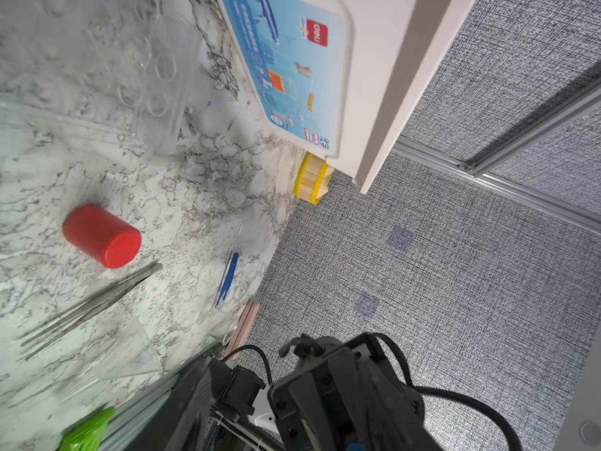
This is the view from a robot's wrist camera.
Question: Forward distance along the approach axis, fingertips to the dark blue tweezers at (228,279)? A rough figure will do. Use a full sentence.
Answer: The approach depth from the fingertips to the dark blue tweezers at (228,279) is about 333 mm.

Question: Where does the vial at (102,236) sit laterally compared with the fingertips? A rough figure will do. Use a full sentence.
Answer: The left/right gap between the gripper fingers and the vial at (102,236) measures 113 mm left.

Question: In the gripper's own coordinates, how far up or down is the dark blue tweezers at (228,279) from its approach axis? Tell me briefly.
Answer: Go 206 mm down.

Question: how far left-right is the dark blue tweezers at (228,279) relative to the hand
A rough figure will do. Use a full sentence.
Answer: Measured left/right from the fingertips, the dark blue tweezers at (228,279) sit 99 mm left.

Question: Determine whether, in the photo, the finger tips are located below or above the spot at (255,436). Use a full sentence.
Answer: The finger tips appear above the spot at (255,436) in the photo.

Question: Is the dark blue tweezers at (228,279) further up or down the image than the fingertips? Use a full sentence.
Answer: The dark blue tweezers at (228,279) is further up in the image.

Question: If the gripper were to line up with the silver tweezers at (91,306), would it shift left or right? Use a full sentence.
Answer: The lateral correction needed for the silver tweezers at (91,306) is to the left.

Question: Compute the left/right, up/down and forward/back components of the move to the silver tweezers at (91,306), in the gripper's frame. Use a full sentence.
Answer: Move the gripper 155 mm left, 56 mm down and 99 mm forward.

